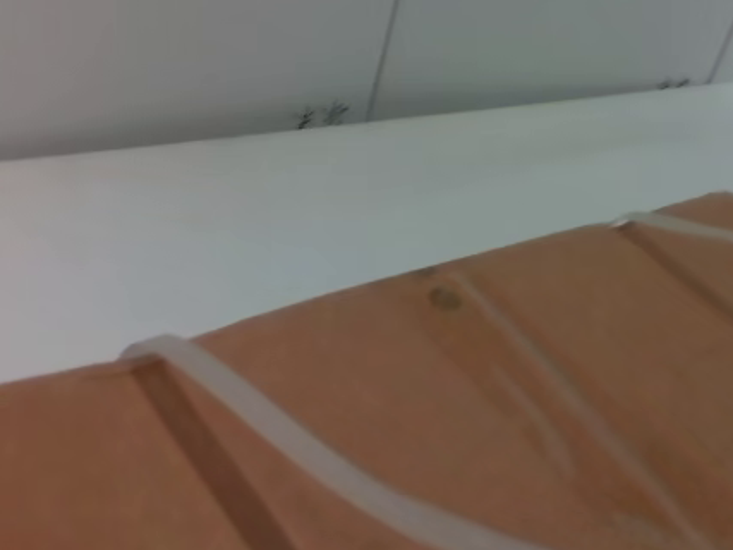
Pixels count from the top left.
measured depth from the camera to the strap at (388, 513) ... 44.1 cm
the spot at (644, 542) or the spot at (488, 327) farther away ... the spot at (488, 327)
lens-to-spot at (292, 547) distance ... 41.6 cm
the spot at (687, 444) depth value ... 52.3 cm
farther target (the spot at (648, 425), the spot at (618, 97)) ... the spot at (618, 97)
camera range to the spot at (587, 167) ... 81.2 cm
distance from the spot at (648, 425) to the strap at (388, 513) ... 16.2 cm
